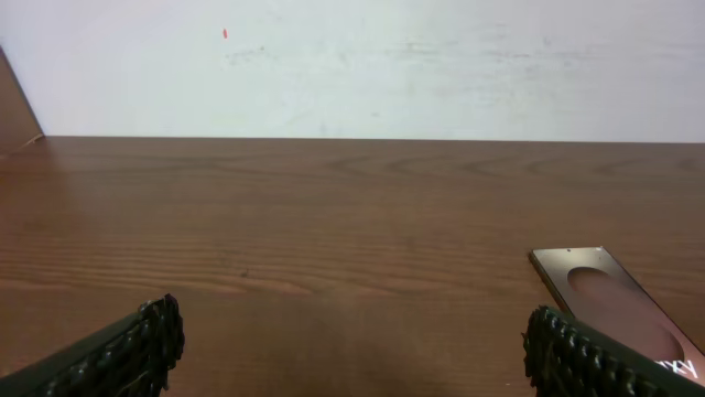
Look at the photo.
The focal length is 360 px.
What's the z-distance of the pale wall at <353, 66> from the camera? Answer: Along the camera's viewing axis, the pale wall at <353, 66> is 21.4 inches out.
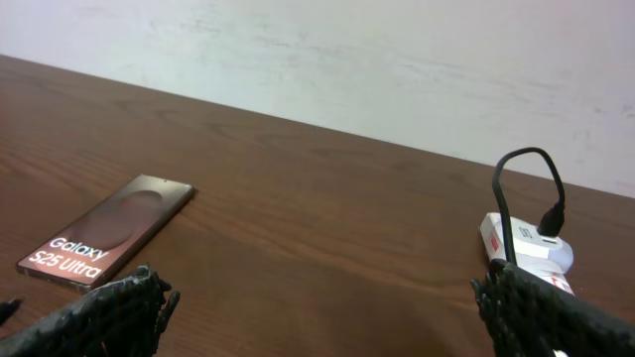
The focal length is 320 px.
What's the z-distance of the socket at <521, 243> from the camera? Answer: Along the camera's viewing axis, the socket at <521, 243> is 11.9 inches out.
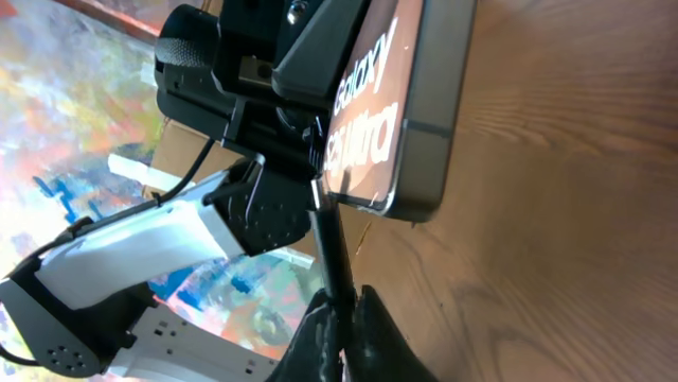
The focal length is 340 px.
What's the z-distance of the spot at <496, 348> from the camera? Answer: Along the camera's viewing axis, the spot at <496, 348> is 14.1 inches out.
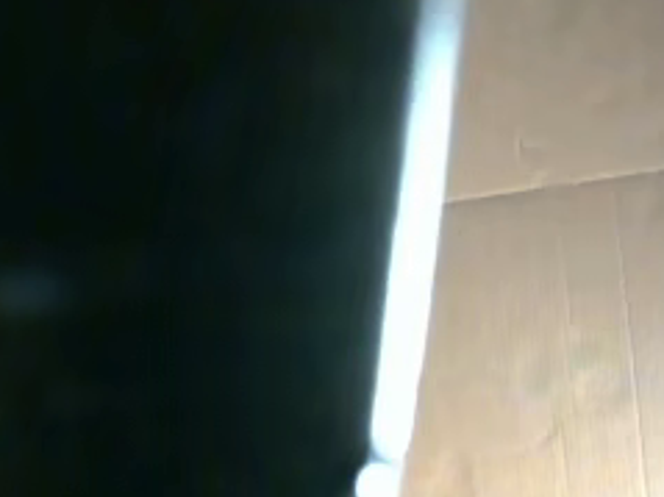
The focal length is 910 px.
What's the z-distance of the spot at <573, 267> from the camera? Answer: Along the camera's viewing axis, the spot at <573, 267> is 34.7 inches out.
